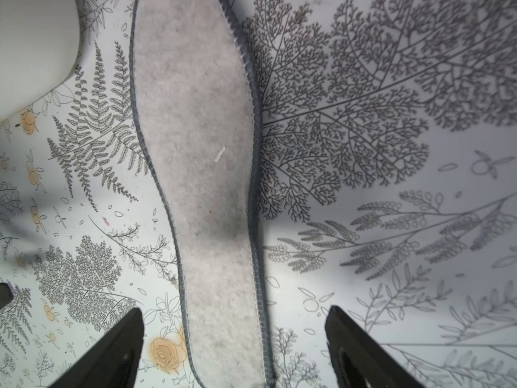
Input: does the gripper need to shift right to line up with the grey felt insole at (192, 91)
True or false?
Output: False.
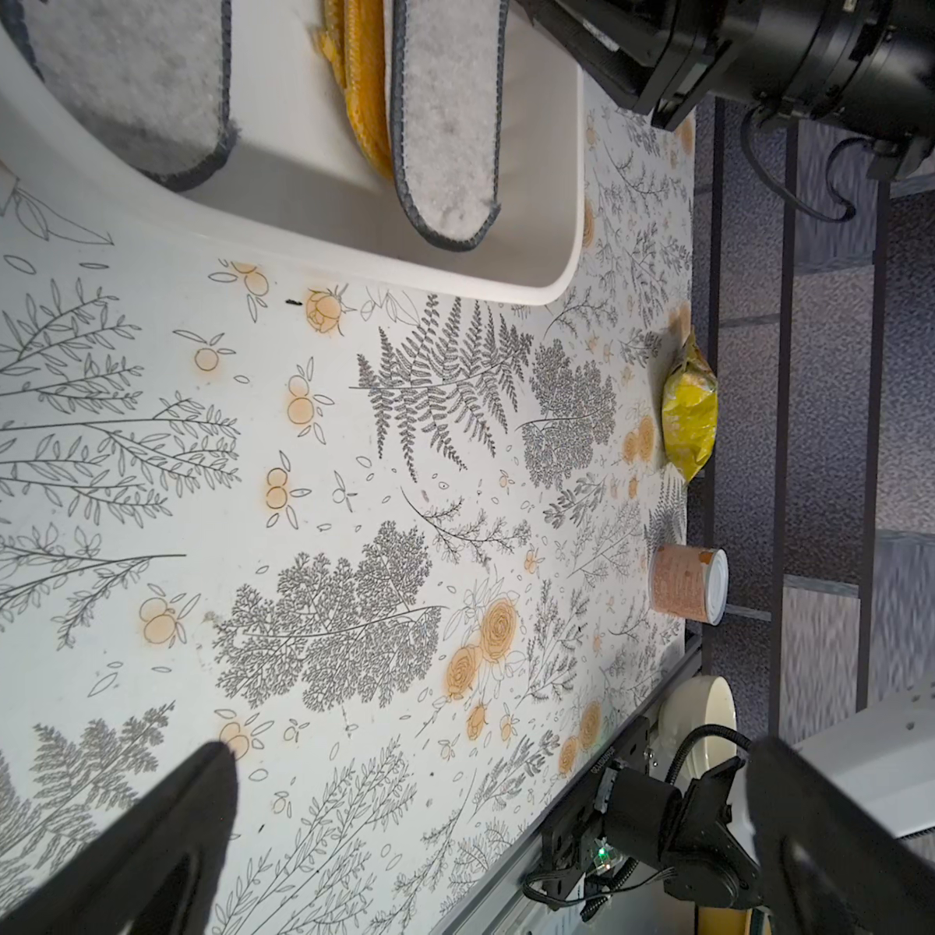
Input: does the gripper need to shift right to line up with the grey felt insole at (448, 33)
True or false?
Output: False.
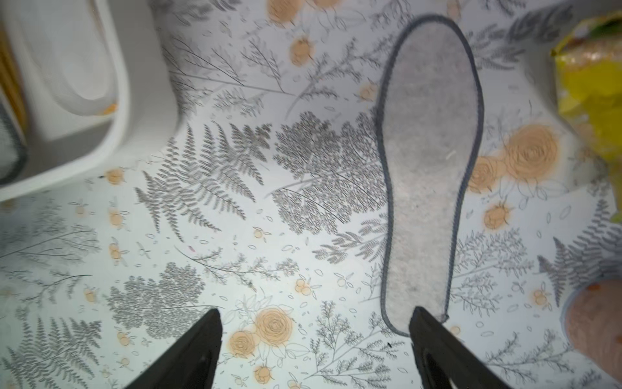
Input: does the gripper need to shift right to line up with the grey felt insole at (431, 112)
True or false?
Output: True.
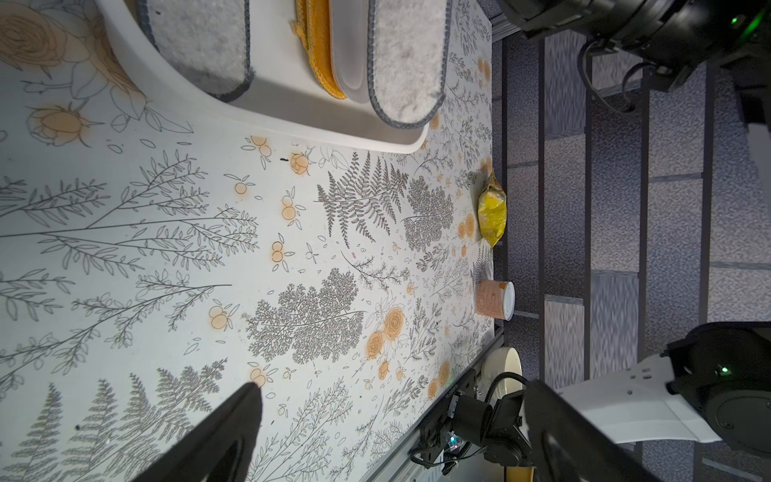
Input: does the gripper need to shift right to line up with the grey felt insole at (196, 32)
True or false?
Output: False.
